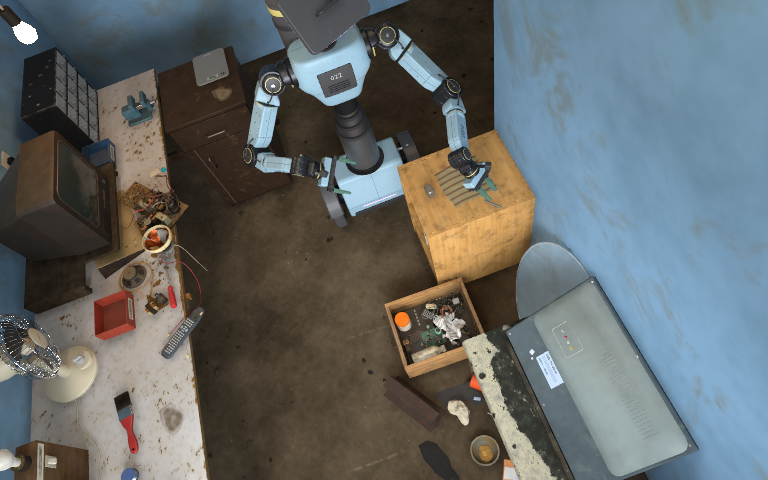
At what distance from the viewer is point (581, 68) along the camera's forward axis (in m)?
1.37

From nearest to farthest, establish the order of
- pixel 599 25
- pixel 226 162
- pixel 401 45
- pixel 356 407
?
pixel 599 25
pixel 401 45
pixel 356 407
pixel 226 162

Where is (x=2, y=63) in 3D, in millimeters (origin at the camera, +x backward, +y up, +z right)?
(-2580, 863, -1865)

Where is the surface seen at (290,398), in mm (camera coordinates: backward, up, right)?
(-2523, -758, -447)

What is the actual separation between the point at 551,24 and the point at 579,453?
4.428 ft

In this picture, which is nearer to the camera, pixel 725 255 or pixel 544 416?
pixel 725 255

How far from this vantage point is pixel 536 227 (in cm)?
231.2

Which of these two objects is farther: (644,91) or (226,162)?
(226,162)

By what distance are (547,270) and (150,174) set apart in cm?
177.6

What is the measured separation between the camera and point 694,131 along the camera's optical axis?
1.02 meters

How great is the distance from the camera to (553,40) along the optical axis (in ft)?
4.83

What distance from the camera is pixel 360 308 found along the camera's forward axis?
105.43 inches

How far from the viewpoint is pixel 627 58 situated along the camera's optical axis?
1.15 metres

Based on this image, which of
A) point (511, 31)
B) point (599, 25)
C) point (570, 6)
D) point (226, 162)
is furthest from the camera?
point (226, 162)

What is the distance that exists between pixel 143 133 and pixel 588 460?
2321 mm

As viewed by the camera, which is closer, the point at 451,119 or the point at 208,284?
the point at 451,119

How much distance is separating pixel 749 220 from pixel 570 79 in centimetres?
65.8

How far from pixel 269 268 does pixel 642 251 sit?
6.500ft

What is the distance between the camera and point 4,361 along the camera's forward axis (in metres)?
1.65

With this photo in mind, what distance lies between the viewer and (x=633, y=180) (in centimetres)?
132.7

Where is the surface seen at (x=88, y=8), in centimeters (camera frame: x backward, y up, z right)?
(-310.8, 136.3, -174.0)

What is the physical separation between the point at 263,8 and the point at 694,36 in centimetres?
307.3

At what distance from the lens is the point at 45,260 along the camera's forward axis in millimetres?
2152
